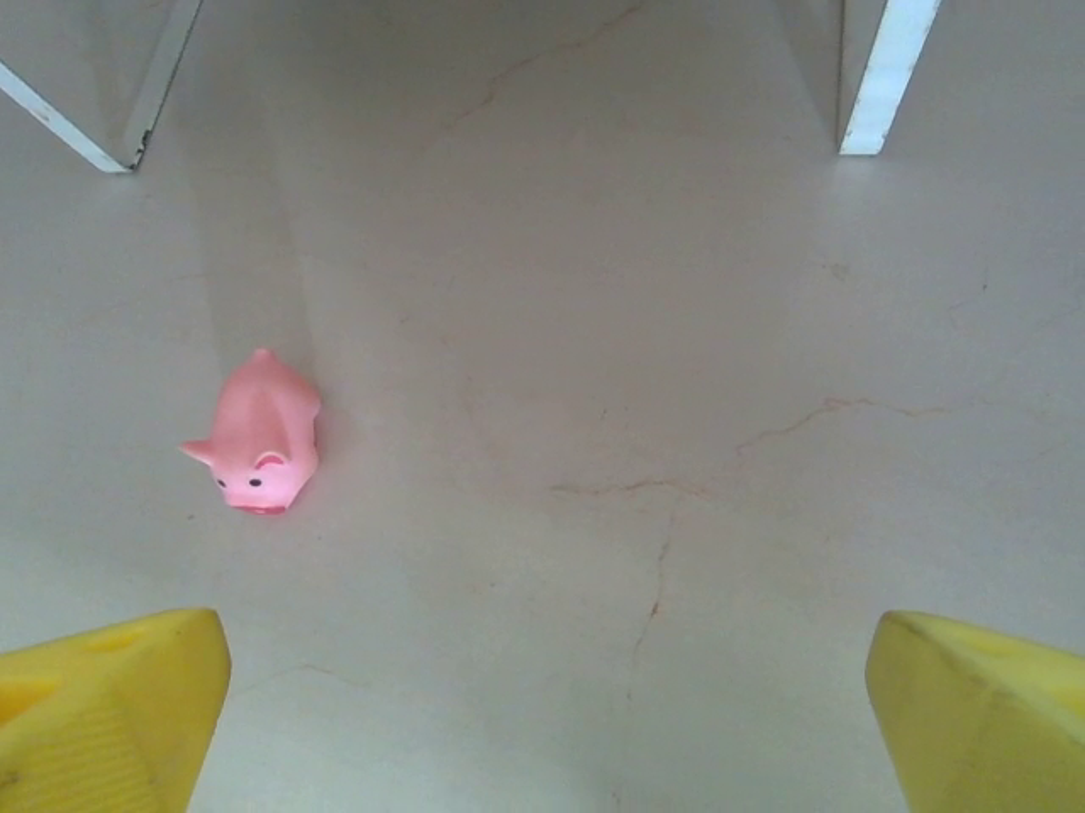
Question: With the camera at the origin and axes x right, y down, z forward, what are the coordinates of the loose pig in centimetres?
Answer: (-8.2, 0.9, 19.4)

